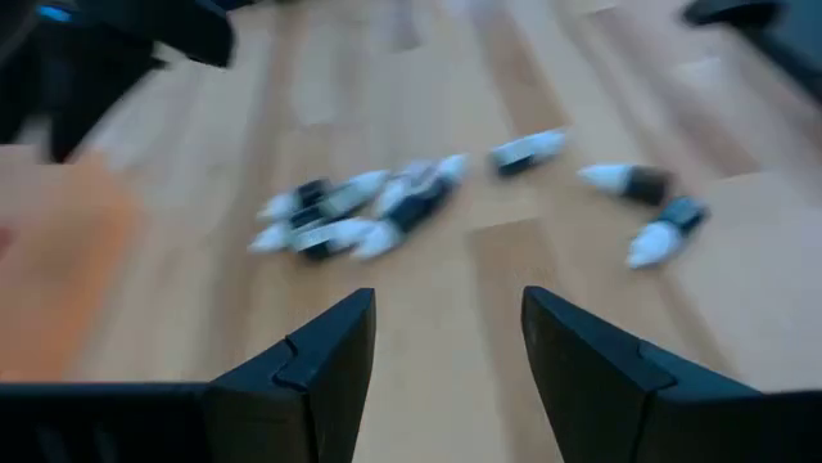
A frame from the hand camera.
Prompt: Looking at the white cap at x=658, y=242, how wide is it?
Options: 0.033m | 0.017m
Response: 0.017m

Prompt: The white cap at x=658, y=242 — real length?
Options: 0.030m | 0.019m | 0.048m
Response: 0.030m

